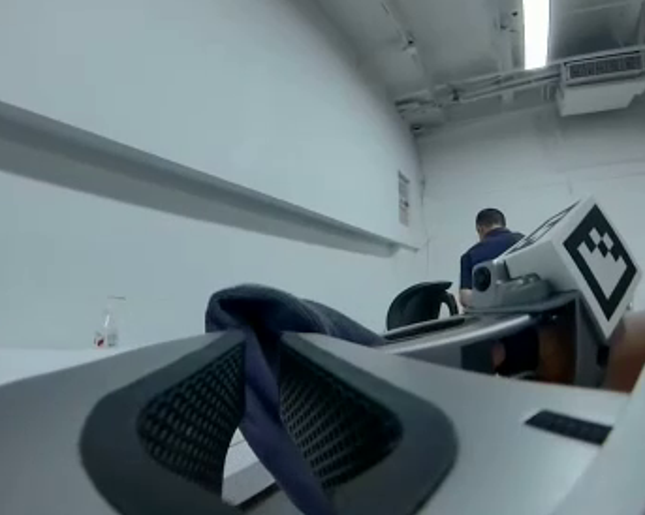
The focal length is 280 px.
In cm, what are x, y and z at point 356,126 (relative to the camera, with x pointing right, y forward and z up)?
(28.2, 200.8, 97.0)

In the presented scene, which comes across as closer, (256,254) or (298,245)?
(256,254)

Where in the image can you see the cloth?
[275, 309]

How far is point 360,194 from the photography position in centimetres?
202.5

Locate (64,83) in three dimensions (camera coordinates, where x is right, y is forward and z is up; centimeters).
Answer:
(-71.1, 48.9, 46.8)

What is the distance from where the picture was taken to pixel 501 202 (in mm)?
3083

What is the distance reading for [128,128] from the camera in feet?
2.23

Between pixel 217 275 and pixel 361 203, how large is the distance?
1.24 m

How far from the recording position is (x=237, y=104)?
1052mm

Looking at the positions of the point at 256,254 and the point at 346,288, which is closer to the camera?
the point at 256,254

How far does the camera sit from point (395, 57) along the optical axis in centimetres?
220.4

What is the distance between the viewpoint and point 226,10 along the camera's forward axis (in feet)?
3.10

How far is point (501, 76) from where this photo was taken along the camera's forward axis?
242.5 centimetres

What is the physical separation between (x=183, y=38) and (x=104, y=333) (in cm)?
109.3

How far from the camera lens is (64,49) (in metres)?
0.46

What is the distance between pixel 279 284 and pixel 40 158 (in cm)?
121.6

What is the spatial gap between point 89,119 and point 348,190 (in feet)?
5.11

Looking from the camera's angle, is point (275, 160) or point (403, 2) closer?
point (275, 160)
